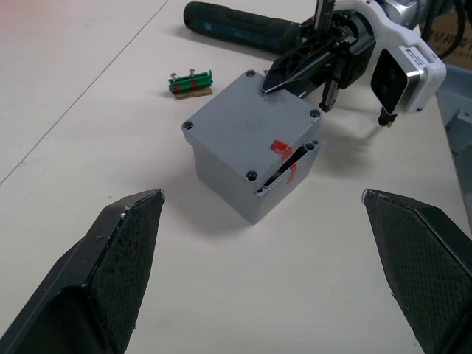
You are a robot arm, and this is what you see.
Camera distance of the small square grey plastic box located at <251, 138>?

In this image, the depth of the small square grey plastic box located at <251, 138> is roughly 20.0cm.

Can you estimate how wide the small square grey plastic box located at <251, 138> actually is?

To grasp the small square grey plastic box located at <251, 138>, the gripper must open about 10.0cm.

